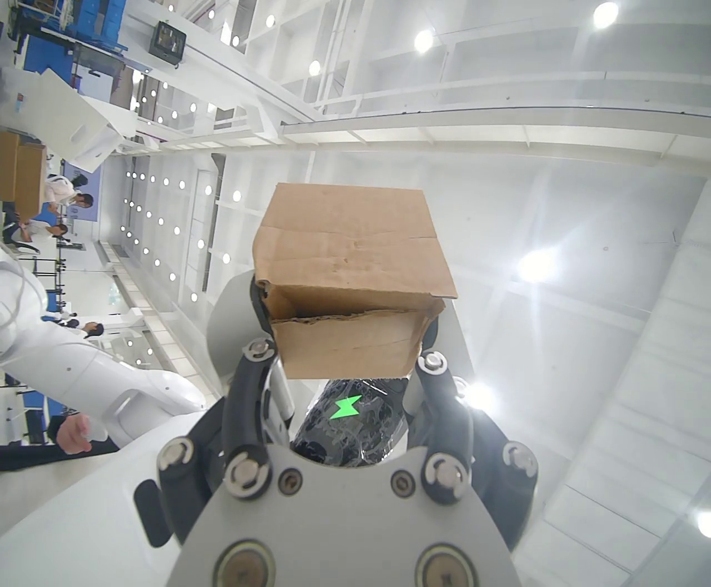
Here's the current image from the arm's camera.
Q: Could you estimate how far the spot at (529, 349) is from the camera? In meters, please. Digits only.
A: 4.73
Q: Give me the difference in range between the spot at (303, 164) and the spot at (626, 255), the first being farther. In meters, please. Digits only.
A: 3.24
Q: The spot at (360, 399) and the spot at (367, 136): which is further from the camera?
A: spot at (367, 136)
